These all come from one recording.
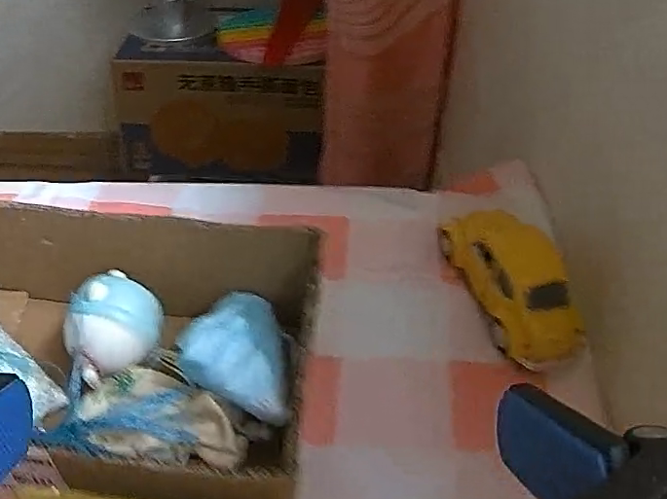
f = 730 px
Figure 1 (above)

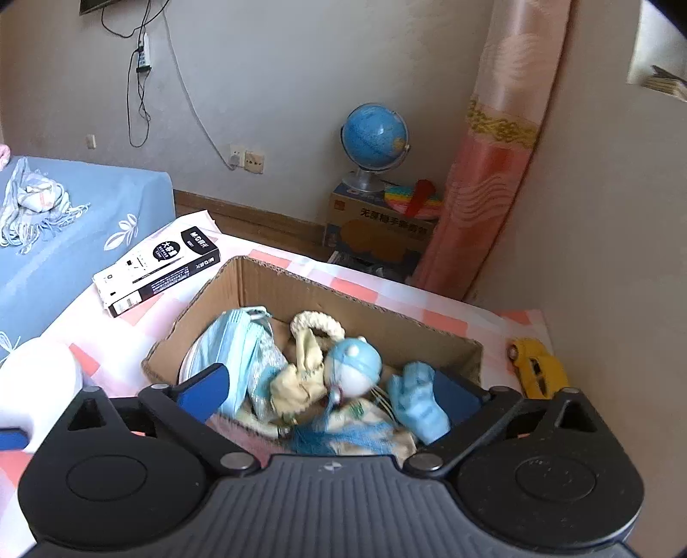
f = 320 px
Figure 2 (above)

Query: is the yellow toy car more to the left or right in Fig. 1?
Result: right
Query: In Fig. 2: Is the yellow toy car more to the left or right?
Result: right
